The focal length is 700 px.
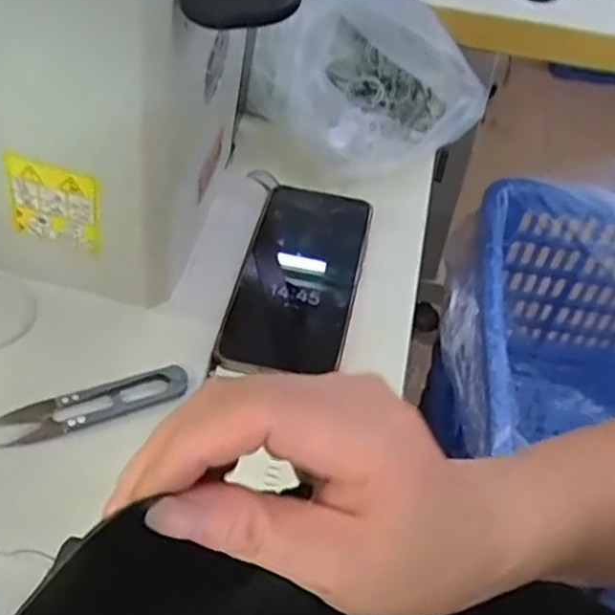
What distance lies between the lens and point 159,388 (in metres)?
0.40

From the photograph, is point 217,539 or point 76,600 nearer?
point 217,539

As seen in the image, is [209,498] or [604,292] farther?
[604,292]

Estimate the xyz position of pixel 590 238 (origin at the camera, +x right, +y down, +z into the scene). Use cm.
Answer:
(33.9, -8.3, 83.6)

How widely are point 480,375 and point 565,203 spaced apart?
0.908 ft

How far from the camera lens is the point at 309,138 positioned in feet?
1.70

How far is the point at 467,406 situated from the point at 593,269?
1.103 feet

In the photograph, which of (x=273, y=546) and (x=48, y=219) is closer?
(x=273, y=546)

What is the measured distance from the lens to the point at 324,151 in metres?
0.51

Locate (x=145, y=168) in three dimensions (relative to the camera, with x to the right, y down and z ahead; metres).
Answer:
(-0.081, -0.069, 0.352)

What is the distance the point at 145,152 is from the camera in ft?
1.13

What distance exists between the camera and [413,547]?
21.5 centimetres

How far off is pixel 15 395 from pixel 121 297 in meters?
0.08

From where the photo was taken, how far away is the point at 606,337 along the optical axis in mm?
992

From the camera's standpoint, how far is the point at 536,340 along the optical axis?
100.2 cm

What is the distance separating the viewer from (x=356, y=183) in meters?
0.53

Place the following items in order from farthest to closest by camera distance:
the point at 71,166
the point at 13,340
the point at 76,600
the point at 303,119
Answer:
the point at 303,119 > the point at 13,340 > the point at 71,166 > the point at 76,600

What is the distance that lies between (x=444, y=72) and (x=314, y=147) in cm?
13.7

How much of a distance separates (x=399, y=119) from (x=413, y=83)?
3.8 centimetres

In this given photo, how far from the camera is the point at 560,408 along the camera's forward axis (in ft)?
3.06

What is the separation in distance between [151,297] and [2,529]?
153mm

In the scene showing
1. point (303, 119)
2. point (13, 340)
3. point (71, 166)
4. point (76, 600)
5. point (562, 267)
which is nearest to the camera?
point (76, 600)

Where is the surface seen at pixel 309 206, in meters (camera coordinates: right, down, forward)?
(0.001, -0.076, 0.527)
